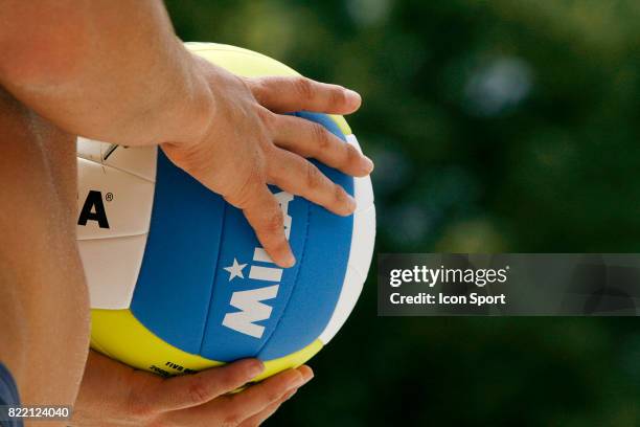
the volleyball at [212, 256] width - 20 centimeters
